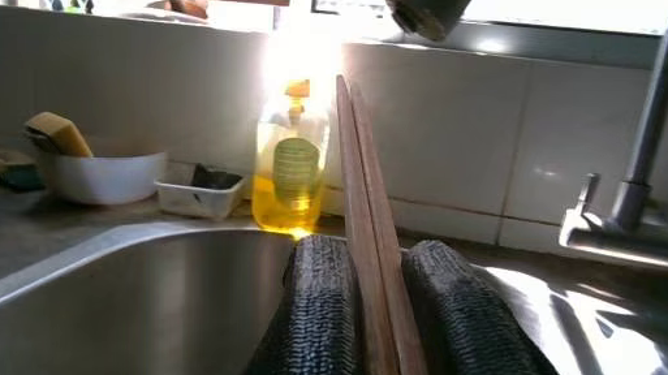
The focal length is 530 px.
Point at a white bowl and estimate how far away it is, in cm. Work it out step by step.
Location: (106, 181)
Endpoints: (43, 179), (156, 179)
Apparent size = 156 − 43 = 113 px
Physical size ≈ 10.7 cm
Depth = focal length × physical size ÷ apparent size = 530 × 10.7 ÷ 113 = 50.2 cm
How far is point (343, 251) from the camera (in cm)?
9.0
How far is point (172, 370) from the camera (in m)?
0.495
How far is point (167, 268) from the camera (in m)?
0.477
